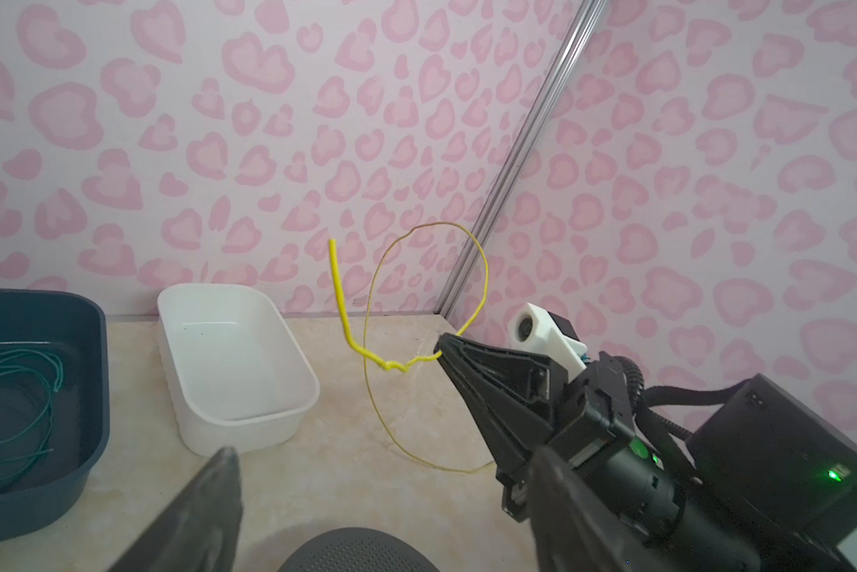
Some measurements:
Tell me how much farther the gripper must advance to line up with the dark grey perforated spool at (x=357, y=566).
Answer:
about 13.5 centimeters
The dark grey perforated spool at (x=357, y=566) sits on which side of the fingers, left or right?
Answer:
left
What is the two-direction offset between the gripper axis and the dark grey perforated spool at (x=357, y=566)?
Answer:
1.7 centimeters to the left; 30.6 centimeters down
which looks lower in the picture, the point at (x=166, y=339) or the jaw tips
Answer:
the jaw tips
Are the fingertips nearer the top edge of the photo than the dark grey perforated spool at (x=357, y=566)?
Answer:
yes
